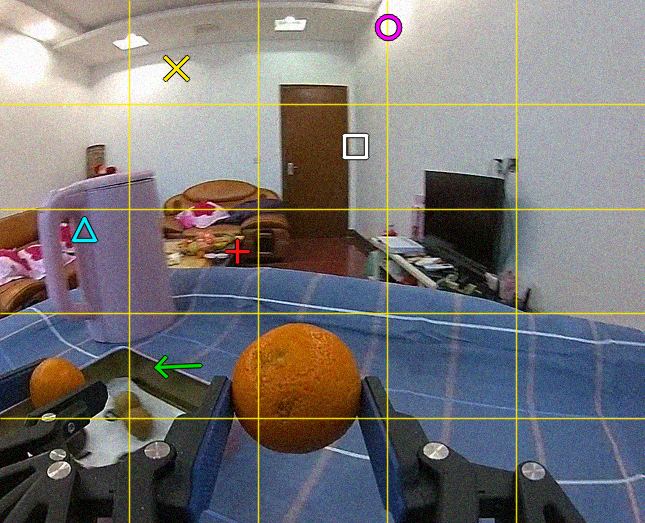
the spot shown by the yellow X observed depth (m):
3.7
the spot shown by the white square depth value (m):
4.3
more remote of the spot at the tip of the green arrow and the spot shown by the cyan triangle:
spot shown by the cyan triangle
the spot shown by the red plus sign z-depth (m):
2.3
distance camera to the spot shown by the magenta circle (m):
2.7
